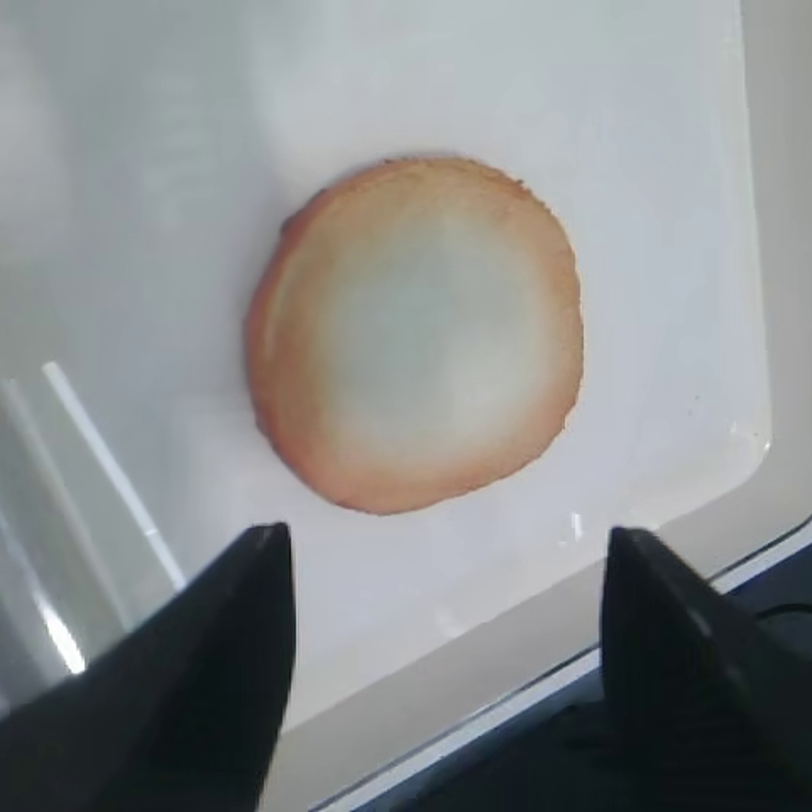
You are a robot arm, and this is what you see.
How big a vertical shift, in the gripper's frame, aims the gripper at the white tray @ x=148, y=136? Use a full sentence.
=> In tool coordinates, the vertical delta from the gripper's pointing axis to the white tray is 50 millimetres up.
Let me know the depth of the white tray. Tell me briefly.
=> The depth of the white tray is 190 millimetres.
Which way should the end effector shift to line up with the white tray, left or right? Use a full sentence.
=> With the gripper as reference, the white tray sits to the left.
